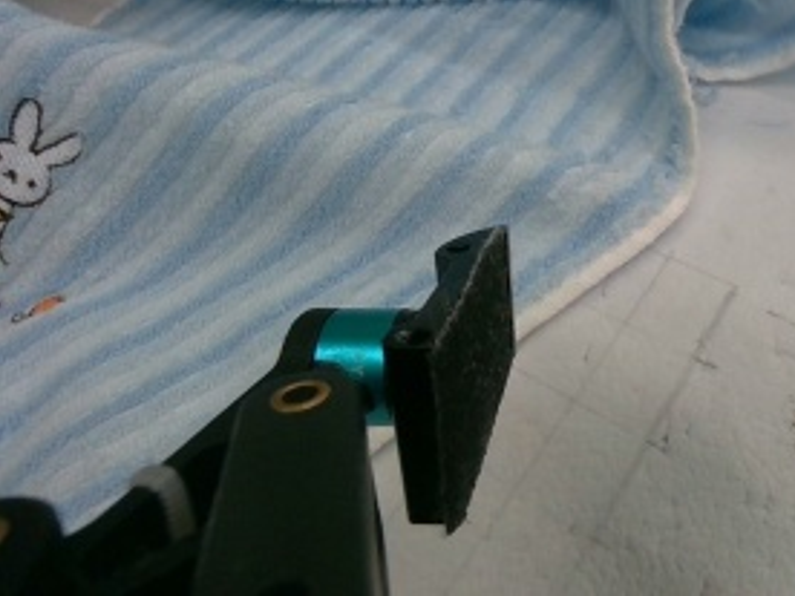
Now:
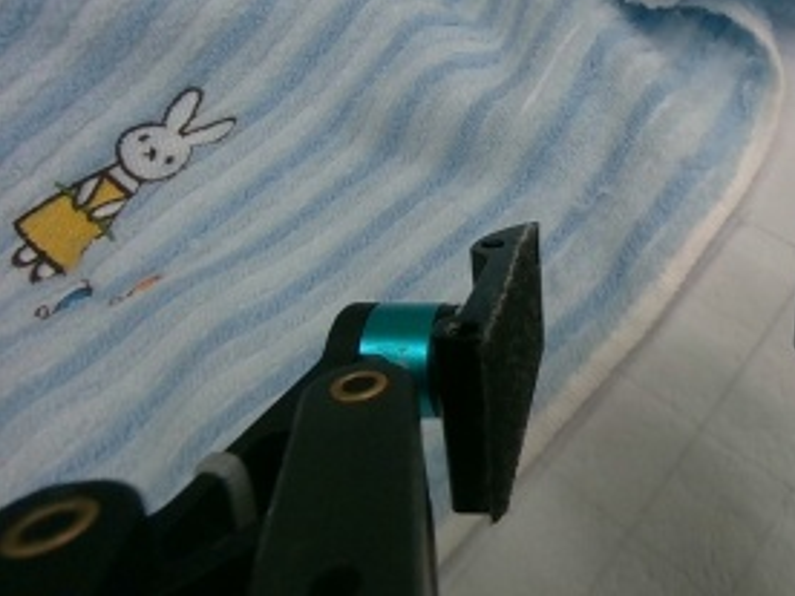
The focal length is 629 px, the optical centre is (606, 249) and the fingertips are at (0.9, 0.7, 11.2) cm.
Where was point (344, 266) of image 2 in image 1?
[219, 301]
